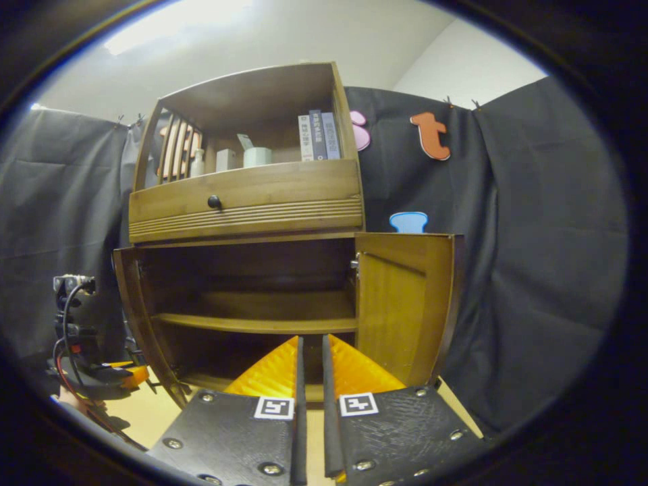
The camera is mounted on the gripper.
Let me know the depth of point x=440, y=230. Measure in m.
0.800
depth of point x=493, y=233
Measure in m.
0.764
Between point x=416, y=182 and point x=472, y=196, how far is it? Measure in m.
0.288
